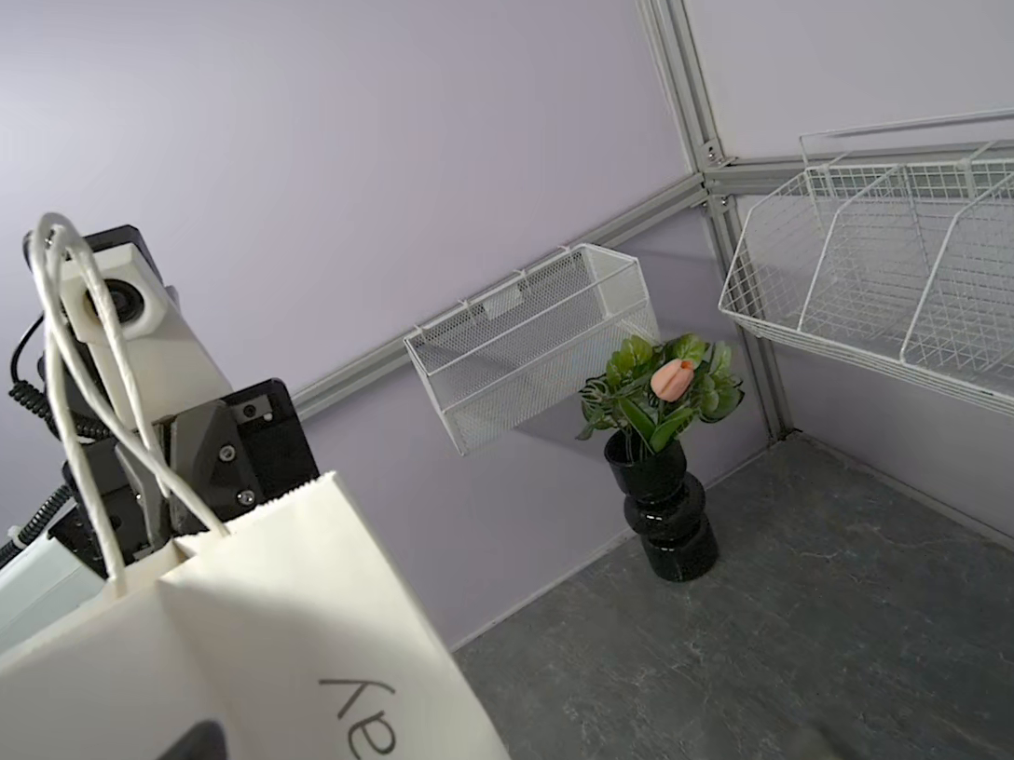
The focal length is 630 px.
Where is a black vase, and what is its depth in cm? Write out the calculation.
Location: (662, 508)
Edge pixels: (624, 515), (703, 489)
Apparent span = √((703 - 624)² + (515 - 489)²) = 83 px
True span ≈ 10.1 cm
Distance from the camera = focal length · true span / apparent span = 630 · 10.1 / 83 = 76.7 cm
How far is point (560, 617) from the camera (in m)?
0.84
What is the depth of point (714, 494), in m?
0.91
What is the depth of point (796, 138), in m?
0.68
